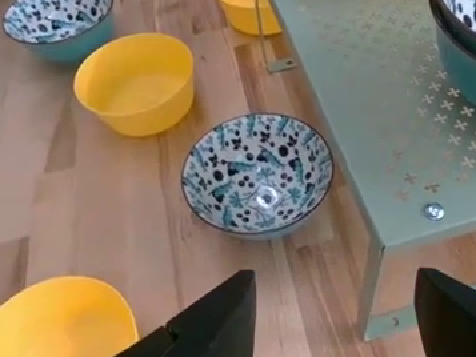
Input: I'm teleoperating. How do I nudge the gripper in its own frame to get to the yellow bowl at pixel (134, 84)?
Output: Left: 19.4 cm / up: 2.1 cm / forward: 39.9 cm.
